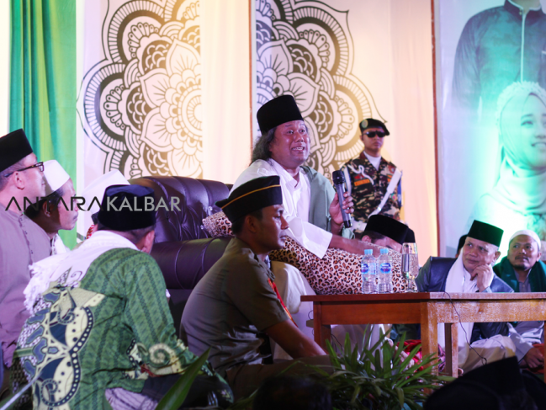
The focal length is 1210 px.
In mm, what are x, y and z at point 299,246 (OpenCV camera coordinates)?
(132, 202, 5938)

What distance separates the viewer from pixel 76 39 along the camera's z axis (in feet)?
29.3

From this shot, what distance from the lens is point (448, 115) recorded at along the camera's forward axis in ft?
40.3

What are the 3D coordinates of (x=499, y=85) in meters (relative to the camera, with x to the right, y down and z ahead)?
(2.36, -1.25, 12.69)

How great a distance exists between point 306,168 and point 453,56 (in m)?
5.60

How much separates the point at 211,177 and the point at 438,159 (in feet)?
9.53

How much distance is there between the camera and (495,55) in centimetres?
1273

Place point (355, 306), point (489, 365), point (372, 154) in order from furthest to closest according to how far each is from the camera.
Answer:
point (372, 154)
point (355, 306)
point (489, 365)

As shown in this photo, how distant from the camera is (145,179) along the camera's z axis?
7112 mm

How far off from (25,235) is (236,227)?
0.87 m

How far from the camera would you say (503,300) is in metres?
5.22

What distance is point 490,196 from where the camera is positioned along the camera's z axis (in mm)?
12499

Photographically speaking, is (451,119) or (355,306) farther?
(451,119)

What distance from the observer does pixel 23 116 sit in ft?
26.4

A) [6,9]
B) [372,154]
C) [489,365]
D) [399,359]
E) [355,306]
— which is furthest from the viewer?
[372,154]

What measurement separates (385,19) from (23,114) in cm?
497

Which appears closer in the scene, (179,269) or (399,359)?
(399,359)

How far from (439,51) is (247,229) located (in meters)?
7.95

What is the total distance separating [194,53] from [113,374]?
740 centimetres

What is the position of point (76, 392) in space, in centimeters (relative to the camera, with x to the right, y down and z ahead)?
(-48, 46, 295)

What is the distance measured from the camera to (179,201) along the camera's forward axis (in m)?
7.14

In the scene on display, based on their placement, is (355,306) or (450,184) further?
(450,184)

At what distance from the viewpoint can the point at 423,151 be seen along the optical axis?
12.0m
